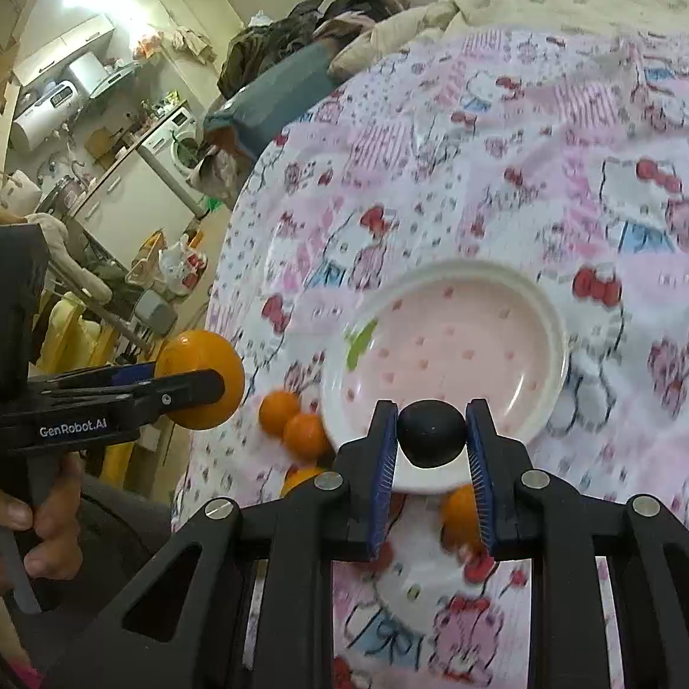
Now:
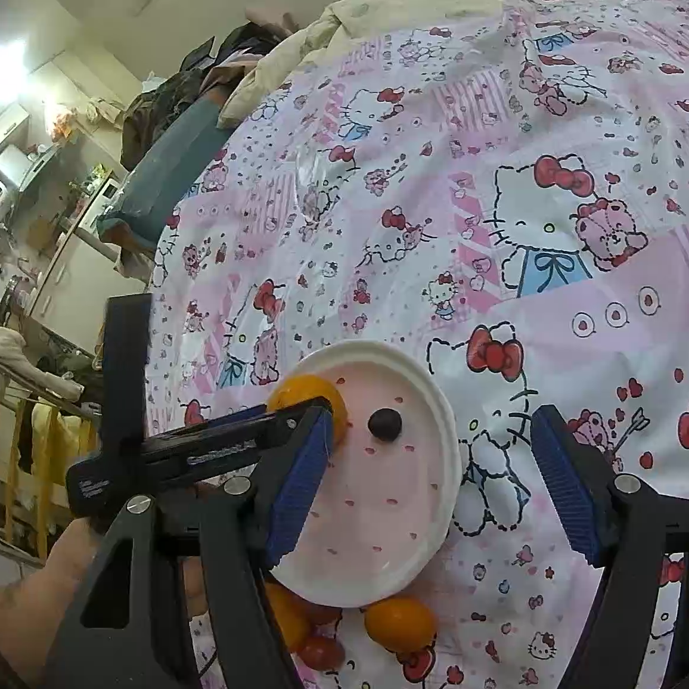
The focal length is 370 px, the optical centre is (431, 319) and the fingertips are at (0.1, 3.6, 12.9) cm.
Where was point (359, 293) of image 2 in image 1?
[476, 227]
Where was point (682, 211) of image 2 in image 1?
out of view
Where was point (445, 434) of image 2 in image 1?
[553, 342]
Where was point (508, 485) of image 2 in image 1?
[599, 391]
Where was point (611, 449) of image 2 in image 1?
[681, 377]
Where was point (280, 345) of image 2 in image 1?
[387, 258]
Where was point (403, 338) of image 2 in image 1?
[515, 266]
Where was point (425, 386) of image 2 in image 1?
[539, 303]
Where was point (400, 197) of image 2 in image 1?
[518, 163]
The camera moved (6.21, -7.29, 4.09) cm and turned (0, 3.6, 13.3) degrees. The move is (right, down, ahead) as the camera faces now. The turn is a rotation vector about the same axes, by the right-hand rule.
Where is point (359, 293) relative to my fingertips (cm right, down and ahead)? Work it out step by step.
Same point in image 1: (476, 227)
Lens distortion: small
With the camera's turn undone = (476, 227) rotated by (0, -3.6, -13.3) degrees = (431, 222)
Shift in x = 431 - 359 = 72 px
Pixels from centre = 431 - 431 = 0 px
Depth = (focal length * move right - pixels from centre * move ahead) / shift = (370 * 6.21 - 0 * 4.09) / 72 = (2297.7 - 0) / 72 = 2297.7 / 72 = 31.9 cm
Right of the camera = (x - centre x) * depth / focal length = (359 - 431) * 31.9 / 370 = -6.2 cm
Down from the camera = (y - centre y) * depth / focal length = (293 - 319) * 31.9 / 370 = -2.2 cm
From the fingertips = (right, down, depth) - fingertips = (-6.2, -2.2, 31.9) - (0.1, 3.6, 12.9) = (-6.3, -5.8, 19.0) cm
Between the fingers? no
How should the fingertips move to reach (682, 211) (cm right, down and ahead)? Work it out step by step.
Same point in image 1: out of view, so can't triangulate
Estimated depth ≈ 19.4 cm
Right of the camera ≈ 16.5 cm
Down from the camera ≈ -7.1 cm
From the fingertips = (right, down, depth) - fingertips = (16.5, -7.1, 19.4) - (0.1, 3.6, 12.9) = (16.4, -10.7, 6.5) cm
Between the fingers? no
